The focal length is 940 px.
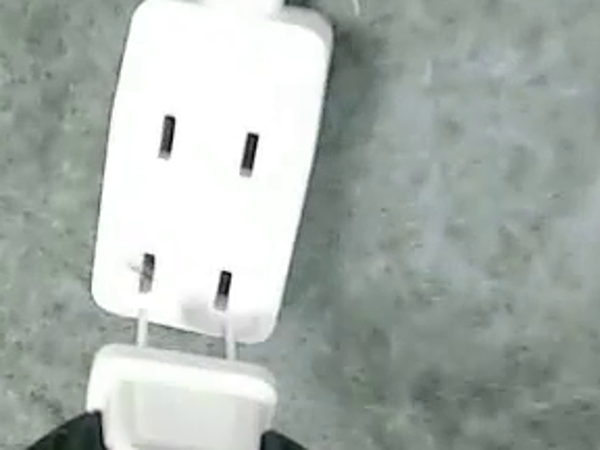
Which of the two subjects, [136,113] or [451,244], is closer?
[136,113]

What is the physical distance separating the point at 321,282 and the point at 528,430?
0.161ft

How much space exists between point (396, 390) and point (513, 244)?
3.6 cm

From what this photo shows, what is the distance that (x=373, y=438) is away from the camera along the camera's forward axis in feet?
0.59

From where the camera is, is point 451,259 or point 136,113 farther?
point 451,259

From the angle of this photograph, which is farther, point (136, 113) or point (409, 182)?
point (409, 182)

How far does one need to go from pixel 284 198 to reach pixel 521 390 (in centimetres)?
6.6

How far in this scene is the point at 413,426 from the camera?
0.18m

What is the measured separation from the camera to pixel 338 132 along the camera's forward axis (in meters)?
0.15

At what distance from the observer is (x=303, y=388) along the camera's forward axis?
0.581ft

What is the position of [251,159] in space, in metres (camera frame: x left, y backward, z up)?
(0.007, -0.136, 0.009)

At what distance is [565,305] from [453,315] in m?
0.02

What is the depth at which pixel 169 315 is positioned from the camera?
14.5cm

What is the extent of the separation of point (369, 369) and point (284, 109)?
0.201 ft

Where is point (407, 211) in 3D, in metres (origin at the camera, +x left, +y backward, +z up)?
(-0.018, -0.160, 0.002)

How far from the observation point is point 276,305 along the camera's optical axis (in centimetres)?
14.4

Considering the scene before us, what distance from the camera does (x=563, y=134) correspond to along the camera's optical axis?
0.503ft

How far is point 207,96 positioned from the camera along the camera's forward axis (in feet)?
0.44

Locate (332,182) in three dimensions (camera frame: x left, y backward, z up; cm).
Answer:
(-0.5, -15.9, 0.7)

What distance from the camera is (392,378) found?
0.573 ft
